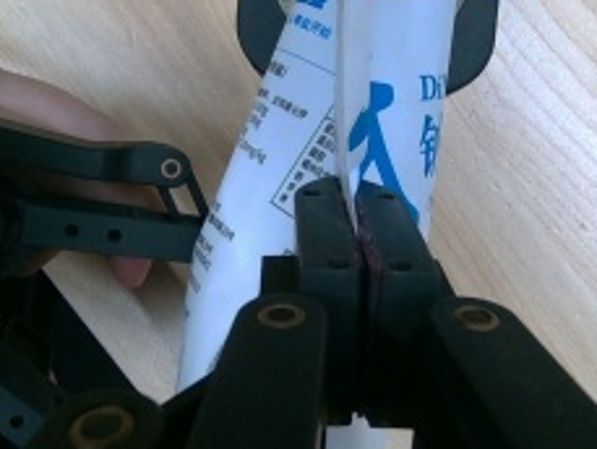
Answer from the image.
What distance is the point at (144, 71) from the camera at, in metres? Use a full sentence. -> From the lens, the point at (144, 71) is about 0.240 metres away.
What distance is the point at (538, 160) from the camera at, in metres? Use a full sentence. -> From the lens, the point at (538, 160) is about 0.237 metres away.
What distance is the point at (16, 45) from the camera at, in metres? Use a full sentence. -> From the lens, the point at (16, 45) is about 0.242 metres away.
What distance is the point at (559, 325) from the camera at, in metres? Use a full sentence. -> From the lens, the point at (559, 325) is about 0.242 metres away.
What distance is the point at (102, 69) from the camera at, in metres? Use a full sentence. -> From the lens, the point at (102, 69) is about 0.241 metres away.
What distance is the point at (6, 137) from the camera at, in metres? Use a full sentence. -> From the lens, the point at (6, 137) is about 0.124 metres away.
